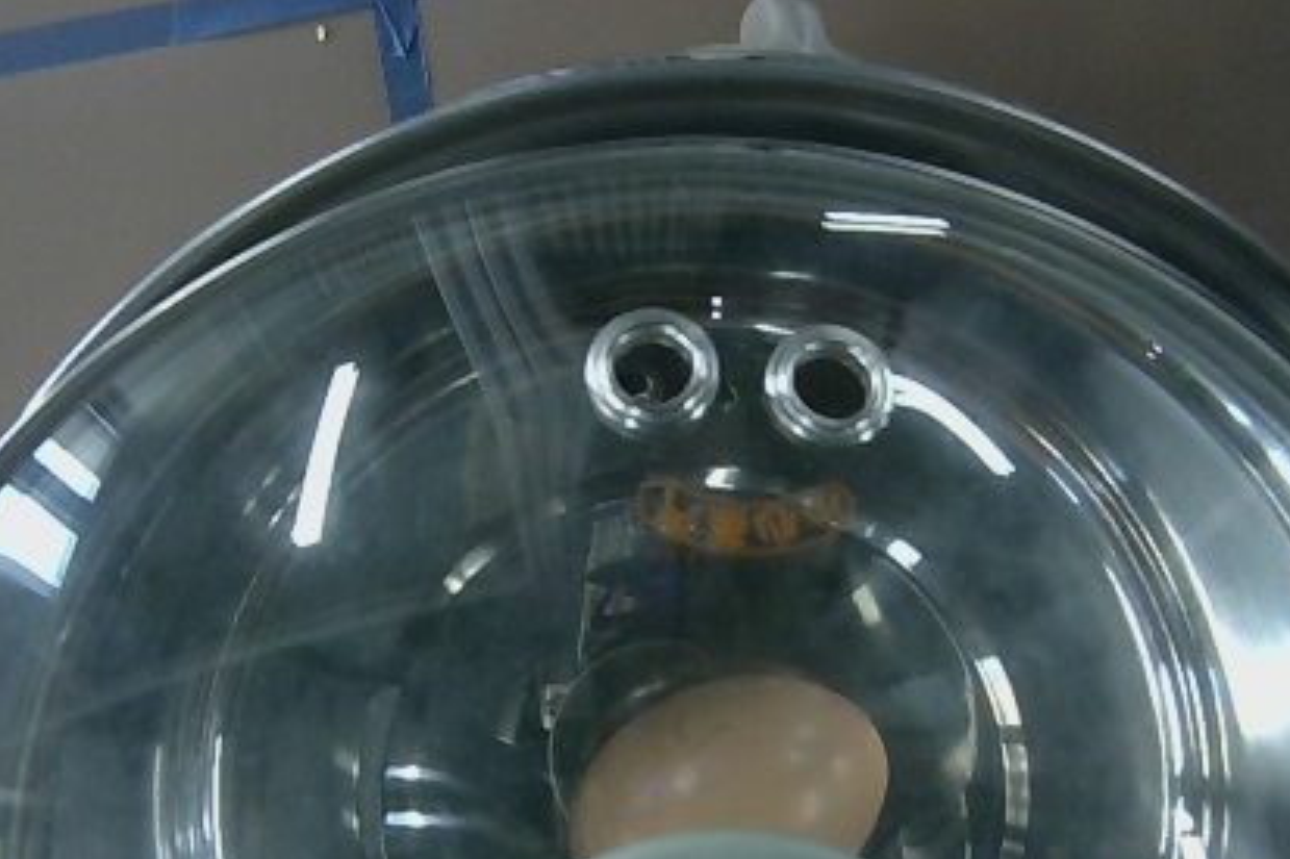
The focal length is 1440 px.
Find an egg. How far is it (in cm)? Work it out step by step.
Position in the image: (726, 763)
Edges: (586, 768), (886, 758)
Size in the image = √((886 − 586)² + (768 − 758)²) = 300 px
Real size ≈ 5.5 cm
Distance = focal length × real size ÷ size in the image = 1440 × 5.5 ÷ 300 = 26.4 cm
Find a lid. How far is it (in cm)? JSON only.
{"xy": [242, 732], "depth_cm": 23.2}
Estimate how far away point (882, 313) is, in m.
0.207
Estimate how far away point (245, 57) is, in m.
0.324
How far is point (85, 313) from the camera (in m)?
0.326
